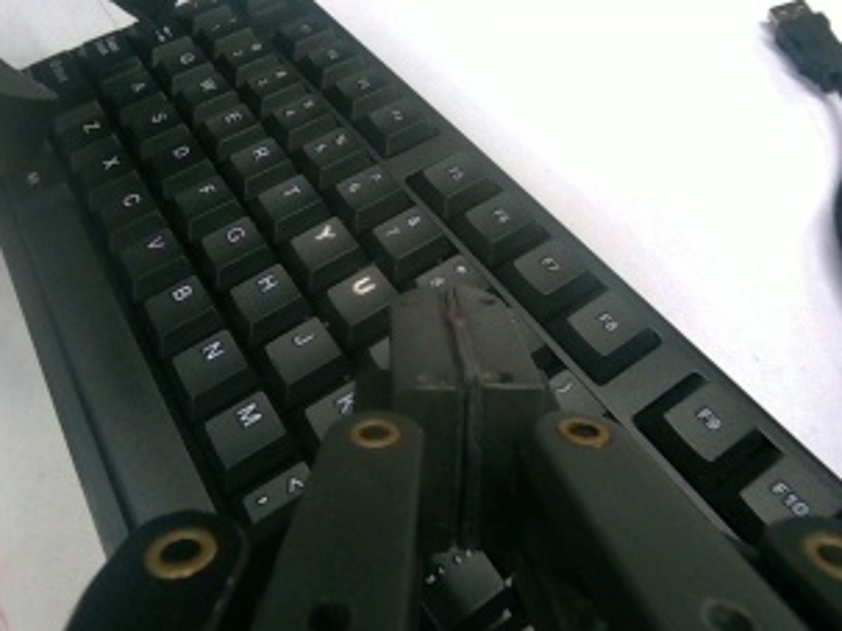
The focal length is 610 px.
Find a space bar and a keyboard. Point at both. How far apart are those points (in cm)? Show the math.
Space bar: pixel (154, 473), depth: about 12.4 cm
Keyboard: pixel (251, 193), depth: about 16.5 cm
Offset in the image plane: about 6.6 cm
Depth offset = 16.5 - 12.4 = 4.1 cm
Distance = sqrt(offset in the image plane^2 + depth offset^2) = sqrt(6.6^2 + 4.1^2) = 7.8 cm
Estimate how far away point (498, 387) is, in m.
0.08
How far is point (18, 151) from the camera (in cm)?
16.8
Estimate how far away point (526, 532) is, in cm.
7.6
